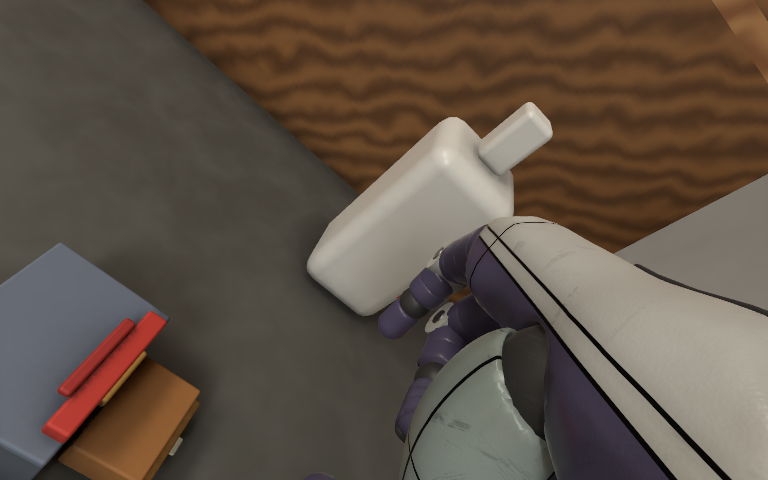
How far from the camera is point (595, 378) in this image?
62mm

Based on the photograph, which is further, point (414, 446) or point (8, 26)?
point (8, 26)

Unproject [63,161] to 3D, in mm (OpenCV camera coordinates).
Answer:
(-269, -66, 360)

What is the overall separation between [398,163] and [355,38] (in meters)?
0.178

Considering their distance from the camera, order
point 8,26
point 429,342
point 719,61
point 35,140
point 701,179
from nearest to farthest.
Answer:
point 429,342, point 35,140, point 8,26, point 719,61, point 701,179

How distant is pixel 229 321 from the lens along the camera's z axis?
0.385 meters

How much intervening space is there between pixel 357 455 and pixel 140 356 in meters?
0.233

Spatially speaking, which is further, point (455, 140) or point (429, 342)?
point (455, 140)

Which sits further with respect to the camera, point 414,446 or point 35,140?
point 35,140

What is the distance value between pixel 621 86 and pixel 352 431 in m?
0.457

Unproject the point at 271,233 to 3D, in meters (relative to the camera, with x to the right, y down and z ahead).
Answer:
(-0.124, -0.007, 0.473)

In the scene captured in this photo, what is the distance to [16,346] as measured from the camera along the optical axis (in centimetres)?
22.3

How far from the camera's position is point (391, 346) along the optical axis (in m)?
0.507

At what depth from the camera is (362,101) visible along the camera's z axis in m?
0.544

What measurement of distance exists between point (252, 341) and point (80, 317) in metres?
0.158

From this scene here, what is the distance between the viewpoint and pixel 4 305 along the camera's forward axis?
0.229m

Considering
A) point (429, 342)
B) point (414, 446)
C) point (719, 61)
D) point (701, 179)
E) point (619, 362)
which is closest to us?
point (619, 362)

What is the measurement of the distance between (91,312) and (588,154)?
51.7cm

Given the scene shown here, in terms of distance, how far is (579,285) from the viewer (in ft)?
0.261

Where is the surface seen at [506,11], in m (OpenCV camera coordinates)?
(0.129, -0.240, 0.451)

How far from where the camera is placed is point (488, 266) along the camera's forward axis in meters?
0.110

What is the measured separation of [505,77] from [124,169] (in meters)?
0.407

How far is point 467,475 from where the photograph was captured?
0.261ft
